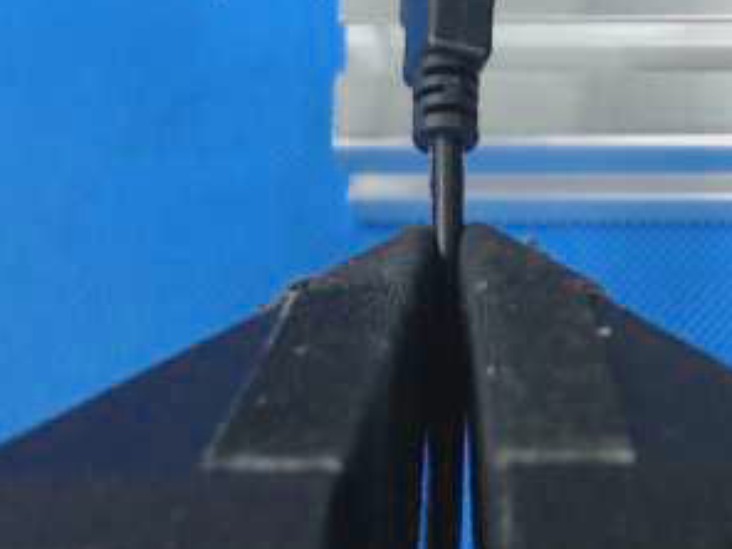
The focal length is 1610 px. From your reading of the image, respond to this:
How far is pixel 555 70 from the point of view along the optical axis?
220 millimetres

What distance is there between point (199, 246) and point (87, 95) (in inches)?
1.29

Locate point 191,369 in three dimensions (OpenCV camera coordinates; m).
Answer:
(-0.011, 0.006, 0.103)

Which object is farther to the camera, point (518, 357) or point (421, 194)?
point (421, 194)

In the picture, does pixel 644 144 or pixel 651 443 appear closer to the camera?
pixel 651 443

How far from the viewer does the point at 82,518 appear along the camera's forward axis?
0.255 feet

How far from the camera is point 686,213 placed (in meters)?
0.231

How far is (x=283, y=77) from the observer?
9.98 inches

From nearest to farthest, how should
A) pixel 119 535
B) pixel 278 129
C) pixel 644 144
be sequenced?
1. pixel 119 535
2. pixel 644 144
3. pixel 278 129

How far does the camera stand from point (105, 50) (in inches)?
10.18

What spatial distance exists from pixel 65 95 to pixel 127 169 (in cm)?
1.7

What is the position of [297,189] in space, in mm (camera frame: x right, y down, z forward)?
(-10, -13, 246)

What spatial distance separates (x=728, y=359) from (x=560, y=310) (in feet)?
0.388

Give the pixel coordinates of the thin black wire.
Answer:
(448, 174)

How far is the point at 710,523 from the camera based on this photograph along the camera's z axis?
0.077 meters

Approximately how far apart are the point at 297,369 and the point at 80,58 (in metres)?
0.166

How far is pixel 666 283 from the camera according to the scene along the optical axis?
23.3cm

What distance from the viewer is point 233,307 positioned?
23.9 cm
